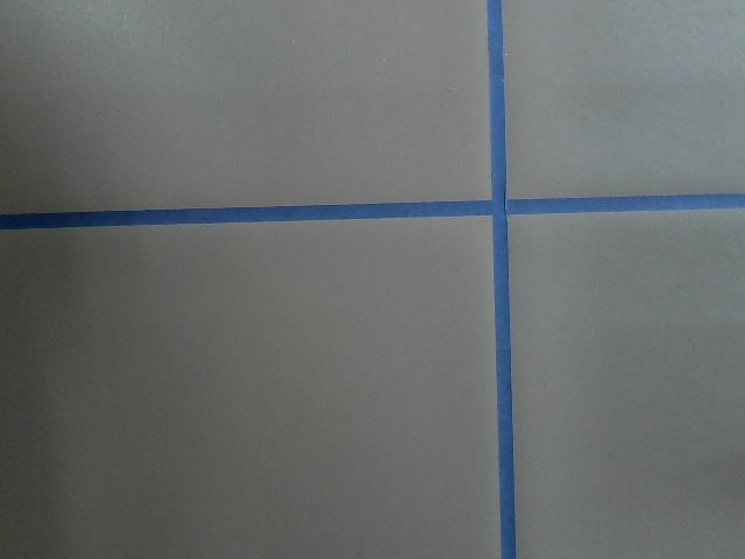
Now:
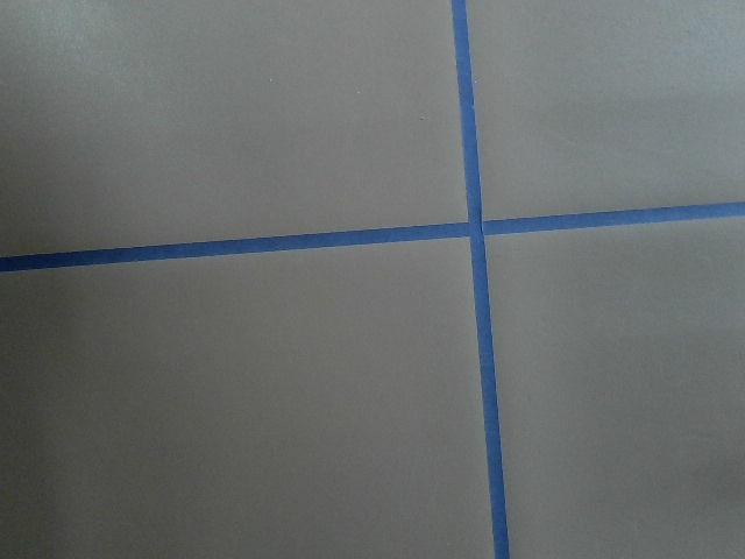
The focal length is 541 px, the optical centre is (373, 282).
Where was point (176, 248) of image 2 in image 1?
[188, 213]
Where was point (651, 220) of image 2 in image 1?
[679, 207]
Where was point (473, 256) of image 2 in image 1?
[495, 236]
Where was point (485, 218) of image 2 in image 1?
[510, 197]
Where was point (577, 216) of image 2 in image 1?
[605, 199]
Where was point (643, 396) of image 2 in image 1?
[660, 387]
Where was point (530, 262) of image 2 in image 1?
[553, 245]
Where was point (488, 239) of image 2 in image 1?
[511, 219]
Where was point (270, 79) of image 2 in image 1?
[293, 41]
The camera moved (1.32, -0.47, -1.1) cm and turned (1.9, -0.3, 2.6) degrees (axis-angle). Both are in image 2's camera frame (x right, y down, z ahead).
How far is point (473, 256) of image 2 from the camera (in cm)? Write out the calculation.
In image 1: (495, 236)
Lens distortion: small
Corrected for the turn = (495, 236) rotated by (-1.9, 0.3, -2.6) degrees = (496, 248)
Shift in x = 496 - 473 = 23 px
Pixels from centre = 496 - 373 = 123 px
Depth = (focal length · move right - pixels from centre · move ahead) / shift = (541 · 1.32 - 123 · (-1.1)) / 23 = (714.12 - (-135.3)) / 23 = 849.42 / 23 = 36.9 cm
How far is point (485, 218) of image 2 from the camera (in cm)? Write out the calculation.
In image 1: (510, 197)
Lens distortion: small
Corrected for the turn = (510, 197) rotated by (-1.9, 0.3, -2.6) degrees = (509, 209)
Shift in x = 509 - 485 = 24 px
Pixels from centre = 509 - 373 = 136 px
Depth = (focal length · move right - pixels from centre · move ahead) / shift = (541 · 1.32 - 136 · (-1.1)) / 24 = (714.12 - (-149.6)) / 24 = 863.72 / 24 = 36.0 cm
